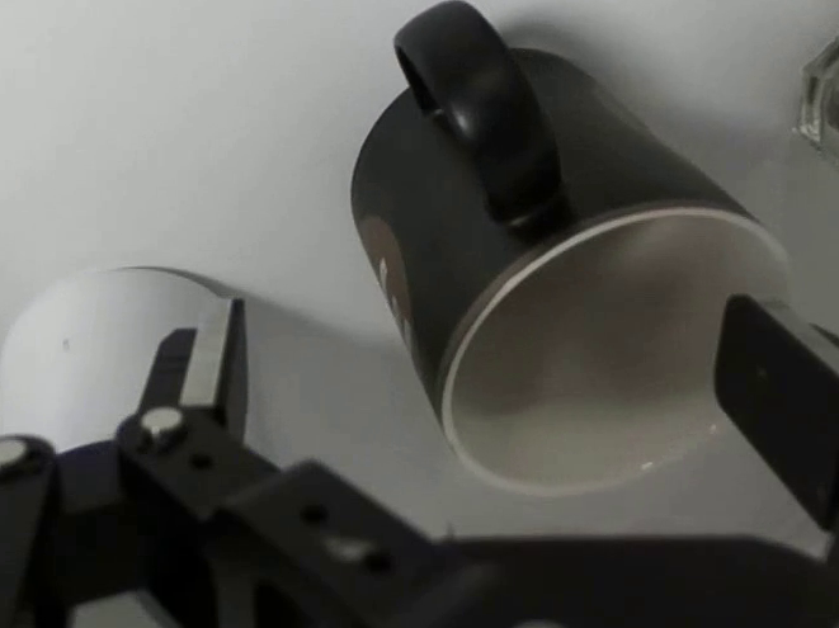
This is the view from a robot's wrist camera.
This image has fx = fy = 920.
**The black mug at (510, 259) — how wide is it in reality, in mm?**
83

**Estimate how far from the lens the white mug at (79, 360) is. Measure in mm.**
247

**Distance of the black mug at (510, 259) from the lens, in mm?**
193

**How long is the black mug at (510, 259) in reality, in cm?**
12

